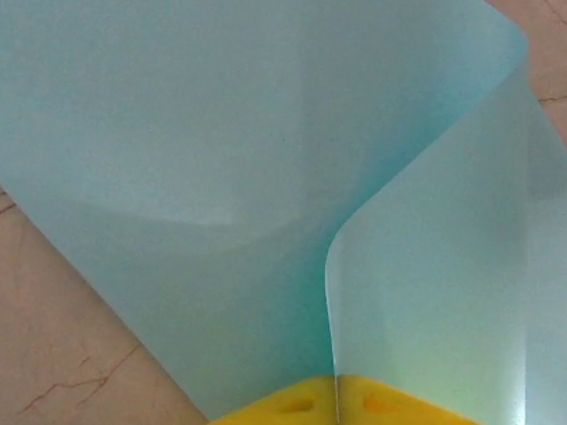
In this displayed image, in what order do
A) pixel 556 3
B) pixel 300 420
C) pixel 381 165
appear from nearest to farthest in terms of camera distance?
pixel 300 420 → pixel 381 165 → pixel 556 3

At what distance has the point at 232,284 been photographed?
9.3 centimetres

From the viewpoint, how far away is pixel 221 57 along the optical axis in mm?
96

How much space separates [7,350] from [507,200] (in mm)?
98

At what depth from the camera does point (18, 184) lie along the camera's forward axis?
83 mm

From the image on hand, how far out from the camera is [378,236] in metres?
0.103

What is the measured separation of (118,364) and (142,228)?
2.1 cm

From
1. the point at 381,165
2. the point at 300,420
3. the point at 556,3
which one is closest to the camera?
the point at 300,420

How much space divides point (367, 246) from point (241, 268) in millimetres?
25

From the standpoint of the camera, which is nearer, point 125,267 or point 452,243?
point 125,267

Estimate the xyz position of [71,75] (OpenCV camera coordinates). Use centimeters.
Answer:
(-3.3, -2.1, 8.7)

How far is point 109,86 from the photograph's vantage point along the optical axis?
0.089 meters

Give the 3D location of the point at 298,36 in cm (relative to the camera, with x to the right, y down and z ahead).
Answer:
(0.3, -3.3, 10.2)

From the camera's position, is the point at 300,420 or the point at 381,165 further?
the point at 381,165

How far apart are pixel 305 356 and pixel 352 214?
27 millimetres

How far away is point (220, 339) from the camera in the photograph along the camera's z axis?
3.59 inches

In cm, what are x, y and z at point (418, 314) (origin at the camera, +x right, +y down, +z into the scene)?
(2.6, 2.0, 10.4)

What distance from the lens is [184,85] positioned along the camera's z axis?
9.3 cm

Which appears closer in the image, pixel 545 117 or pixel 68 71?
pixel 68 71

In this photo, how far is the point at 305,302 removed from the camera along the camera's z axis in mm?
97

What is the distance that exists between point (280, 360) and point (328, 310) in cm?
1.2

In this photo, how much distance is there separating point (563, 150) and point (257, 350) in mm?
86

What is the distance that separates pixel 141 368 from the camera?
0.284 ft
